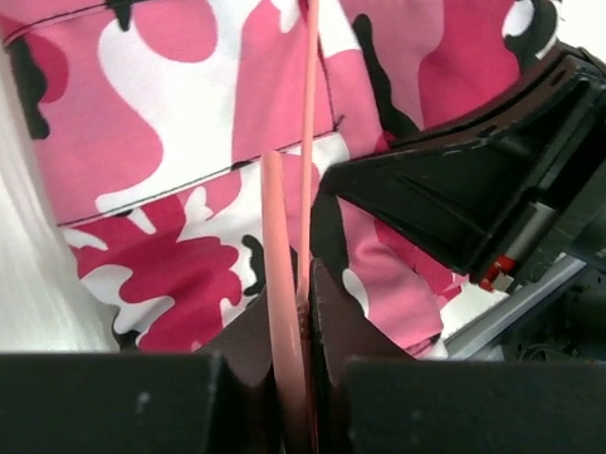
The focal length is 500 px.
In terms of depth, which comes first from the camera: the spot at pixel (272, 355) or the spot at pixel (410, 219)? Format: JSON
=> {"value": "spot at pixel (272, 355)"}
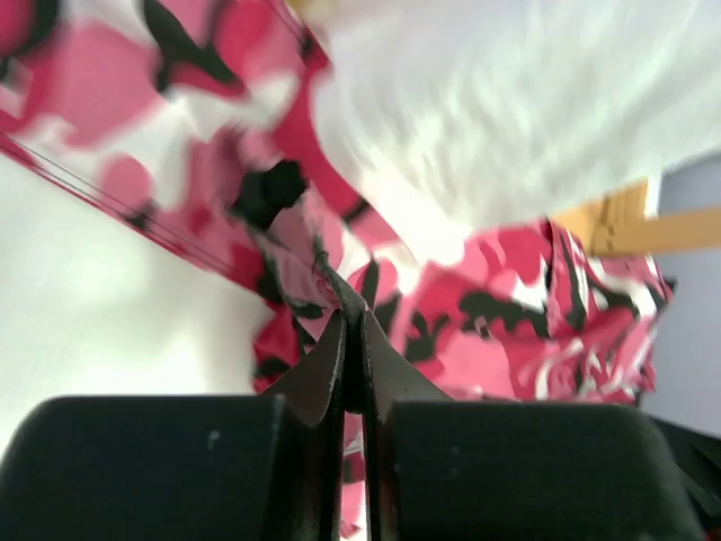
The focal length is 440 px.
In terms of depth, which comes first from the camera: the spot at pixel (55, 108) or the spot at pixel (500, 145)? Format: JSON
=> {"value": "spot at pixel (500, 145)"}
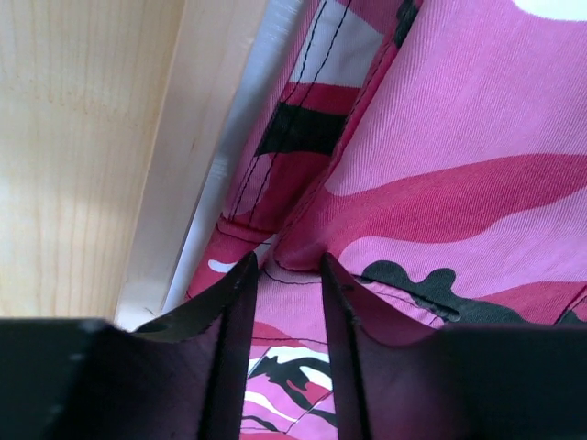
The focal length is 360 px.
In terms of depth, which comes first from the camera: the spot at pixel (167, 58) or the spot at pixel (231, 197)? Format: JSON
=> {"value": "spot at pixel (167, 58)"}
